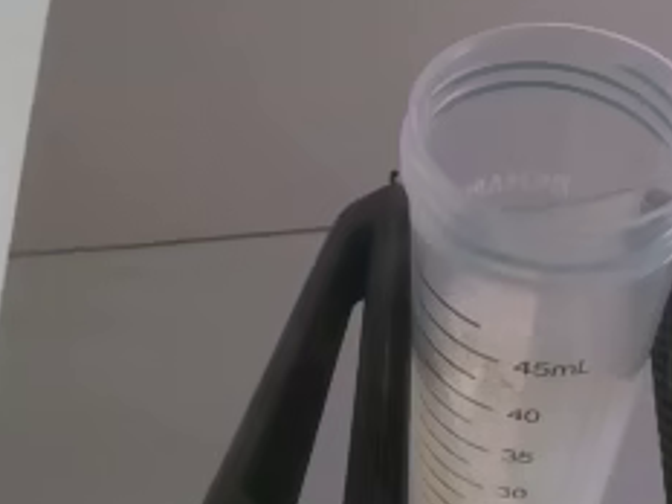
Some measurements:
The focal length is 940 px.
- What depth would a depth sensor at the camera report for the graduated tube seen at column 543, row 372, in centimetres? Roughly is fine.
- approximately 11 cm
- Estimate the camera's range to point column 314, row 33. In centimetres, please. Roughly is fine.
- approximately 119 cm
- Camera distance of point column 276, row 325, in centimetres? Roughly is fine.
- approximately 114 cm
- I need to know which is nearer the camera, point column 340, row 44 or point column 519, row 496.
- point column 519, row 496
